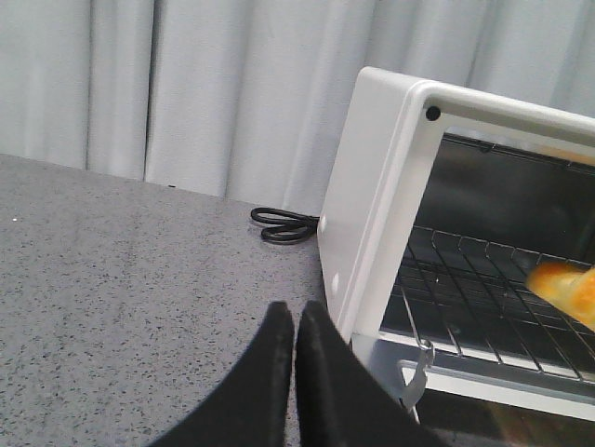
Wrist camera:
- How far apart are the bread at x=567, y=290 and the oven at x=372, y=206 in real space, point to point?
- about 0.150m
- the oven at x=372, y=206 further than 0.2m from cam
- yes
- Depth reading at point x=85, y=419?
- about 0.246m
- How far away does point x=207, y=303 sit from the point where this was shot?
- about 0.374m
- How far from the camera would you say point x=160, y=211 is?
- about 0.524m
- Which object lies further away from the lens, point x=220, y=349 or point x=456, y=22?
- point x=456, y=22
